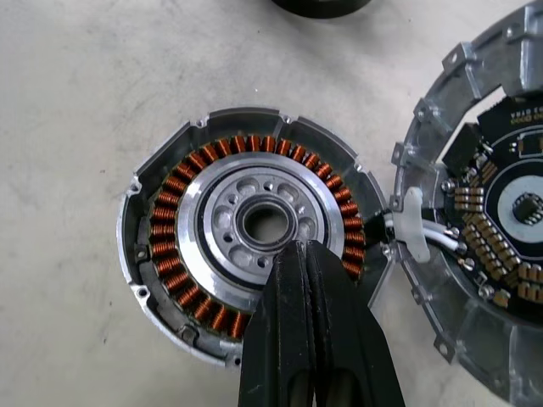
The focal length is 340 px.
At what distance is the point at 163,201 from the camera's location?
11.3cm

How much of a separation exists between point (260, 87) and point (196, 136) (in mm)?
60

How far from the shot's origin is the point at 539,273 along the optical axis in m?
0.076

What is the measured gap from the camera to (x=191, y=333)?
0.335 feet

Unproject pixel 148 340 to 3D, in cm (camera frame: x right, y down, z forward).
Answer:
(-3.8, 4.4, 10.7)

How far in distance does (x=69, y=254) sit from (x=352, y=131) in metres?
0.134

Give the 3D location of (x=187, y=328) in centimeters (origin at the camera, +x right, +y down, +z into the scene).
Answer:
(-2.4, 3.8, 10.2)

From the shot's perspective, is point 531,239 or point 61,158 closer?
point 531,239

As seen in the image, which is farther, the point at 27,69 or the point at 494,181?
the point at 27,69

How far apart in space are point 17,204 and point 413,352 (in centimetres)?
15.2

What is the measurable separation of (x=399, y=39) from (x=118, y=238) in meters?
0.205

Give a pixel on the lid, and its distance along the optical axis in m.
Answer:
[492,230], 0.086 m

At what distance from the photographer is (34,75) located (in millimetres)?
140

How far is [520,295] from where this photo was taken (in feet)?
0.259

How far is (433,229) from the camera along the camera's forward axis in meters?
0.100

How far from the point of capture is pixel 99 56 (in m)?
0.153

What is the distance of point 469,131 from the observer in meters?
0.093

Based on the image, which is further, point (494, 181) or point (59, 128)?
point (59, 128)

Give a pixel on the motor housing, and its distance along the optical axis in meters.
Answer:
[247,230], 0.122 meters
